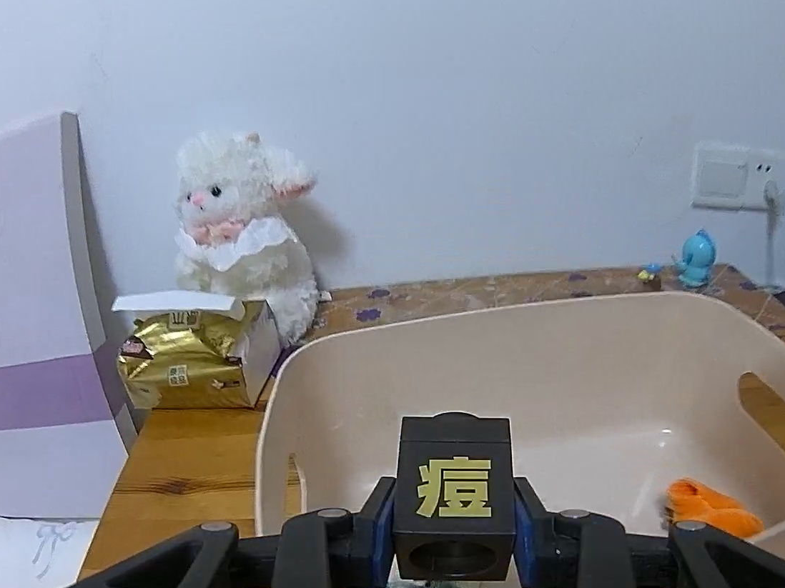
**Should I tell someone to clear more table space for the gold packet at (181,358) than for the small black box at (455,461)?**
Yes

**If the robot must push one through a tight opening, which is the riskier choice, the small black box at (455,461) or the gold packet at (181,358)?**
The gold packet

